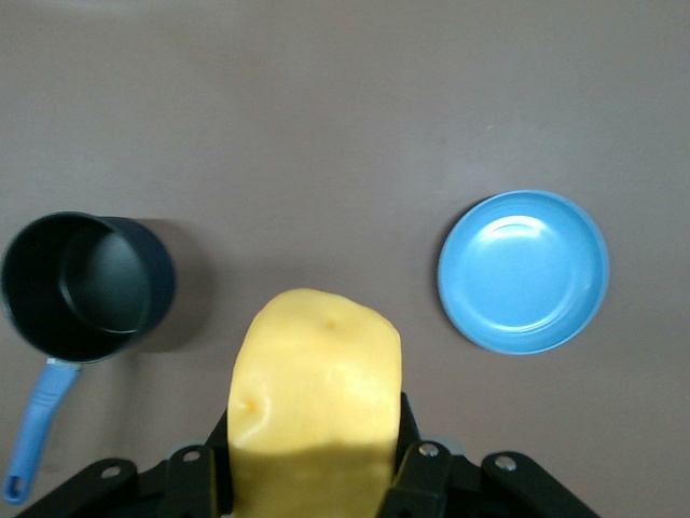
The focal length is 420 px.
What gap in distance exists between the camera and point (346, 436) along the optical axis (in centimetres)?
11.7

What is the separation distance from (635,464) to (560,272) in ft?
0.894

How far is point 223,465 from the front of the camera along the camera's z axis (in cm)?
12.1

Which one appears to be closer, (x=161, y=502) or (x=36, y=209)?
(x=161, y=502)

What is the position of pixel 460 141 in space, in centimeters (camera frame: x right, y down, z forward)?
(13.7, -14.4, 50.4)

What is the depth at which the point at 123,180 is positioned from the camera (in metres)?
0.527

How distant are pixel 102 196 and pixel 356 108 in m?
0.341

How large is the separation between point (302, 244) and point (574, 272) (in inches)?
13.23

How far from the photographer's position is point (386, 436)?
0.121 meters

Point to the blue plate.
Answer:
[525,271]

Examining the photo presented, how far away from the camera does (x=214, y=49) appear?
1.660 feet

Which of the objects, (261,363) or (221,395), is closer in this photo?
(261,363)

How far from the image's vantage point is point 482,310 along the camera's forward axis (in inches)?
20.36

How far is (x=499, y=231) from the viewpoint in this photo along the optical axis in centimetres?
50.9

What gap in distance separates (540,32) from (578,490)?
0.576 meters

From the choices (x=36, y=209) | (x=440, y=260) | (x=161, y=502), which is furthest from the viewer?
(x=36, y=209)

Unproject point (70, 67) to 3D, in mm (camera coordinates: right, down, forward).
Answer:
(-346, -242, 516)

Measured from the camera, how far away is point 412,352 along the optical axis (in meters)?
0.533
